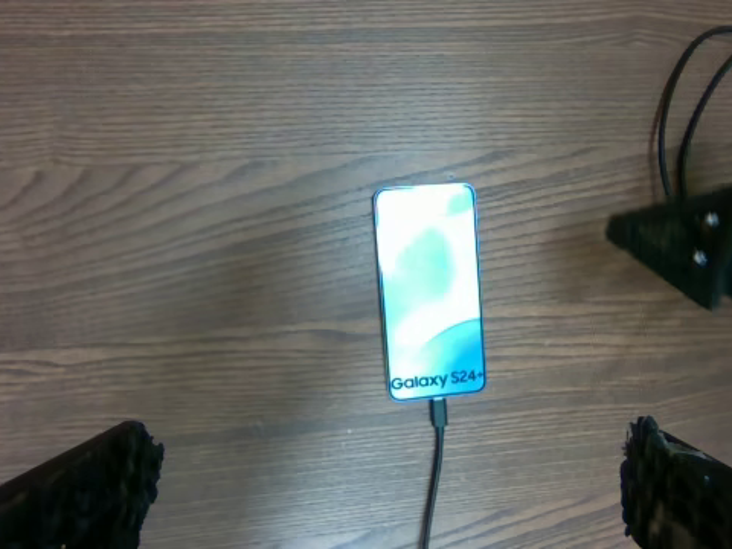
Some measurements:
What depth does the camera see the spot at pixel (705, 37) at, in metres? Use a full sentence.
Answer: Along the camera's viewing axis, the spot at pixel (705, 37) is 0.384 metres out.
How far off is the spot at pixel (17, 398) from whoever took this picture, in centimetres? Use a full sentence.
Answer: From where the picture was taken, the spot at pixel (17, 398) is about 35.5 centimetres away.
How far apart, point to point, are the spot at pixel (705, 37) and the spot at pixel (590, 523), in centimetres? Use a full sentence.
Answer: Taking depth into account, the spot at pixel (705, 37) and the spot at pixel (590, 523) are 41.1 centimetres apart.
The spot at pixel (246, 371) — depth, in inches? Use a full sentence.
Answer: From where the picture was taken, the spot at pixel (246, 371) is about 14.4 inches away.
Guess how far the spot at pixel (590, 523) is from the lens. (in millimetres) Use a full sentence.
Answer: Measured from the camera, the spot at pixel (590, 523) is 396 millimetres away.
